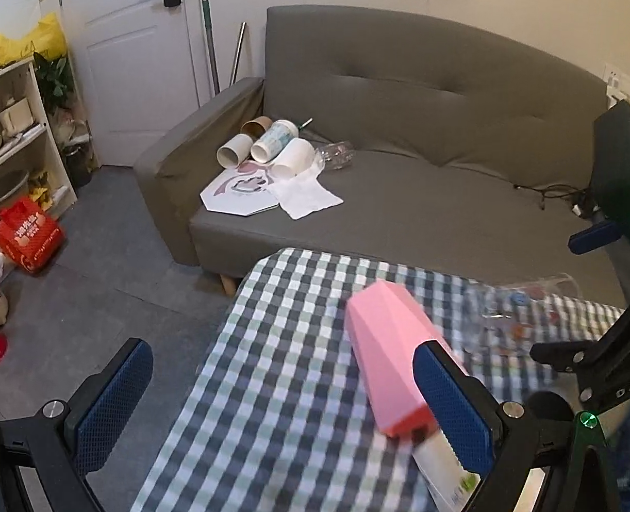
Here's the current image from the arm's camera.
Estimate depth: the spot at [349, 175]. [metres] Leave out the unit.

0.815

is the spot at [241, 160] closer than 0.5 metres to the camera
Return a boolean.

False

